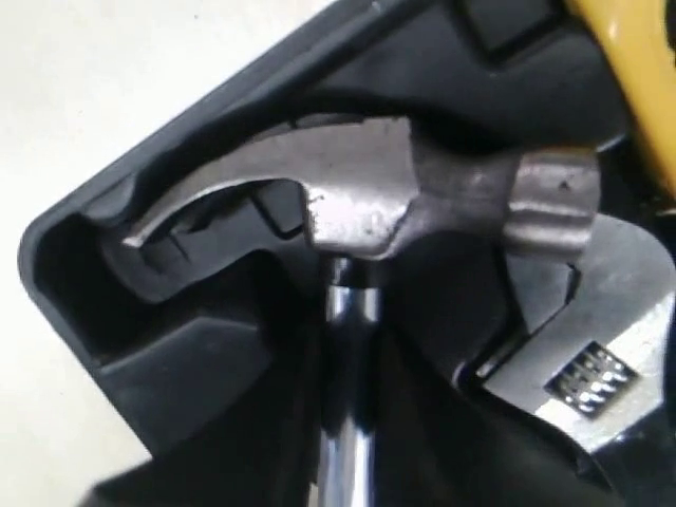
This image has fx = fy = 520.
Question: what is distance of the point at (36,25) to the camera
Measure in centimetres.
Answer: 15.0 cm.

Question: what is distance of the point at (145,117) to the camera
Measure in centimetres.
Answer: 14.9 cm.

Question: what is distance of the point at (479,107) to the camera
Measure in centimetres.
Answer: 10.7 cm.

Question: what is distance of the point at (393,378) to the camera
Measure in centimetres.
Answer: 9.3 cm.

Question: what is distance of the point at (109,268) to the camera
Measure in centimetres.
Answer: 15.2 cm.

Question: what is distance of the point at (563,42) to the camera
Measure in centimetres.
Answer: 10.0 cm.

